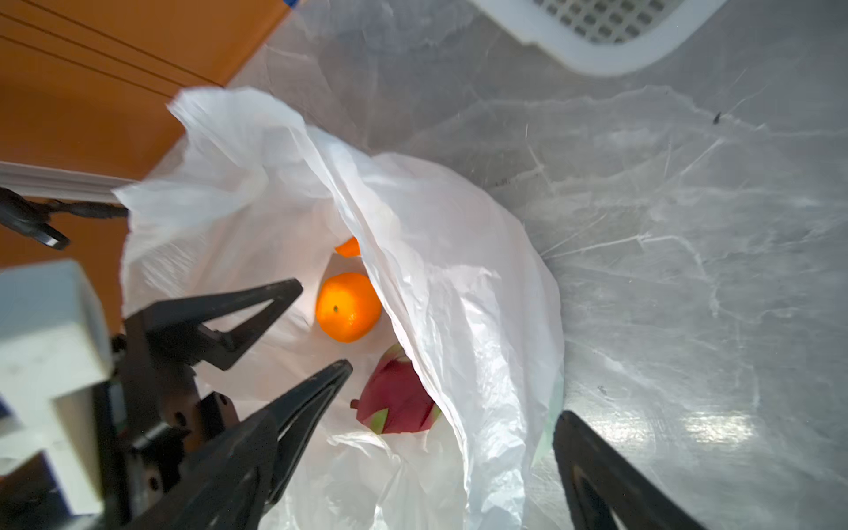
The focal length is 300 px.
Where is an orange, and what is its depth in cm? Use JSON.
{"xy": [349, 308], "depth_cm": 32.4}
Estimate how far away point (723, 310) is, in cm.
21.0
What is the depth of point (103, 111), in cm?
52.3
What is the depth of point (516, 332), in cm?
16.0
